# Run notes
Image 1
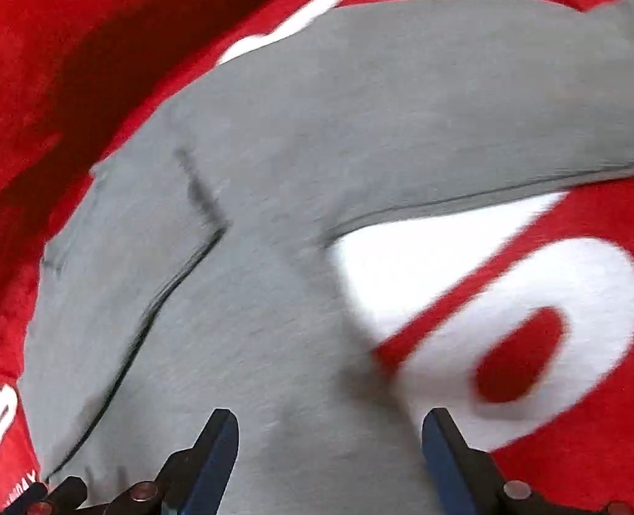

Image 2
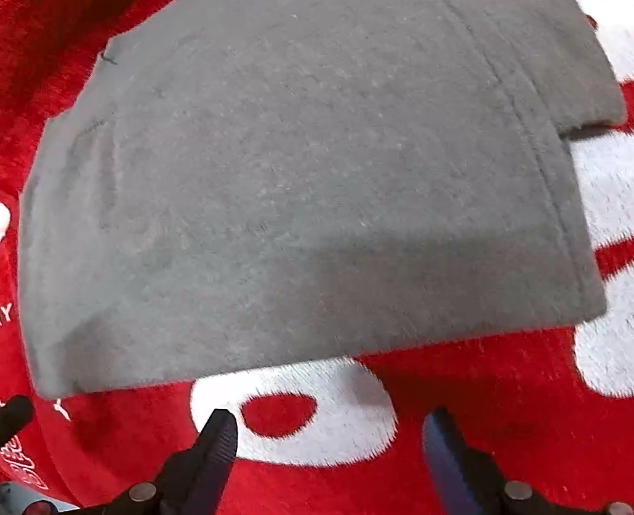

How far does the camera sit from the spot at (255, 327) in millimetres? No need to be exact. 170
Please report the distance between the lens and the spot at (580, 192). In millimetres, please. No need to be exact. 116
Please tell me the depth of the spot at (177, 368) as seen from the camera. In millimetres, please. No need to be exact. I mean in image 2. 190
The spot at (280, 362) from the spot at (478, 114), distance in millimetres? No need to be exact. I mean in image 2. 134
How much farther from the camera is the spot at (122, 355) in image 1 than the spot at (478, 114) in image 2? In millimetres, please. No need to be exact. 110
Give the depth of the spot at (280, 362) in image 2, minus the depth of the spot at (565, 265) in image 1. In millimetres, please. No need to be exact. 32
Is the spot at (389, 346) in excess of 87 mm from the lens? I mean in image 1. yes
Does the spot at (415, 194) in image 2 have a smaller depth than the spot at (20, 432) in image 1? yes
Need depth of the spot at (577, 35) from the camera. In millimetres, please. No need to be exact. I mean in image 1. 139
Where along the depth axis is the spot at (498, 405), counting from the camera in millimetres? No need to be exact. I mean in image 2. 127
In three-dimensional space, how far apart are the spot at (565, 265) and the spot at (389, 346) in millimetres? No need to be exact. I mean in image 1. 85
